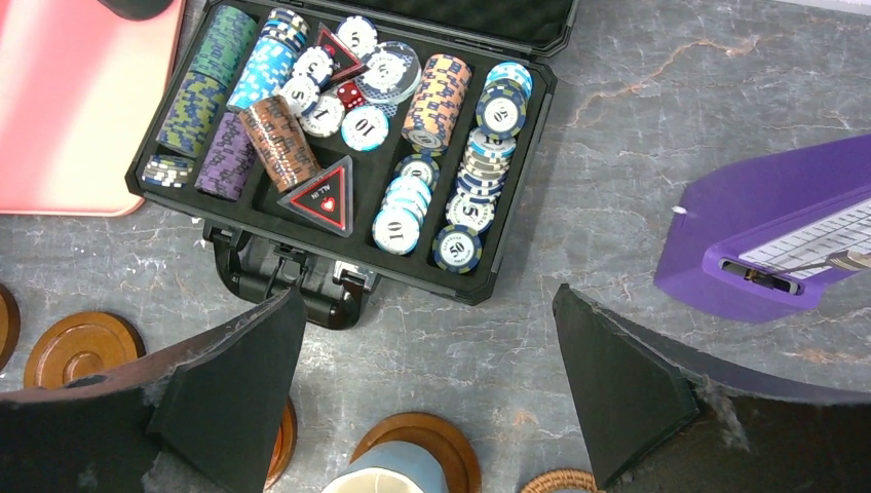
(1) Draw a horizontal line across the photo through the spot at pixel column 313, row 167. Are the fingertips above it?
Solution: No.
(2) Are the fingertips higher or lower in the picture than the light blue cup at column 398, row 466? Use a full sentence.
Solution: In the picture, the fingertips appear higher than the light blue cup at column 398, row 466.
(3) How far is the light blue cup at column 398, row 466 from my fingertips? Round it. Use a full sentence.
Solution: The fingertips are 17 cm from the light blue cup at column 398, row 466.
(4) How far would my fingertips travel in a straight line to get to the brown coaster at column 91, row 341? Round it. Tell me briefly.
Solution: Approximately 41 cm.
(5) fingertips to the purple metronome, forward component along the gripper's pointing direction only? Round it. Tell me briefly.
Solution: 10 cm forward.
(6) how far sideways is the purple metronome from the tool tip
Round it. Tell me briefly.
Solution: 21 cm right to line up with the purple metronome.
